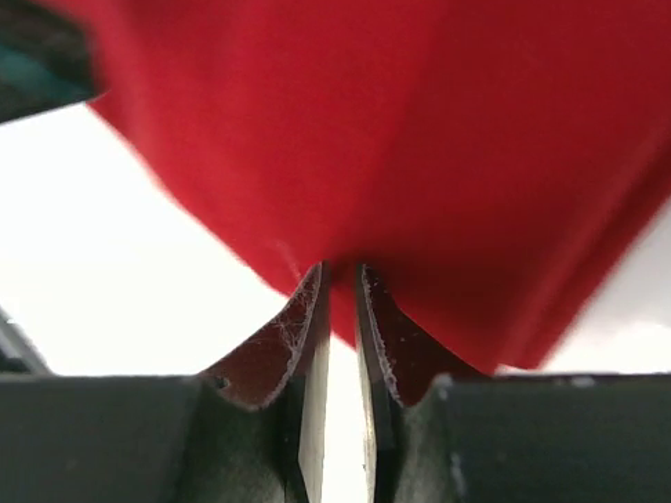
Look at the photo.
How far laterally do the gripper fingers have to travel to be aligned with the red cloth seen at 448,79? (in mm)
27 to the right
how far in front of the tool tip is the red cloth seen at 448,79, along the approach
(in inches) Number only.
1.2
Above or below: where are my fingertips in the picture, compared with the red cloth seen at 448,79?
below
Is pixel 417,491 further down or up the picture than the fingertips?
down
